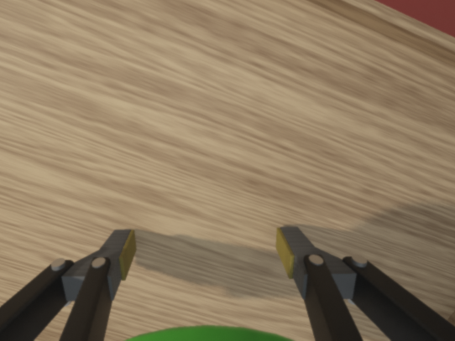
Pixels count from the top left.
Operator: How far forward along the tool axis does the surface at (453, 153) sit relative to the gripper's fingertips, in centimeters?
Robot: about 0.6 centimeters
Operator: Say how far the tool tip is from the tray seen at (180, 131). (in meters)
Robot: about 0.051 meters
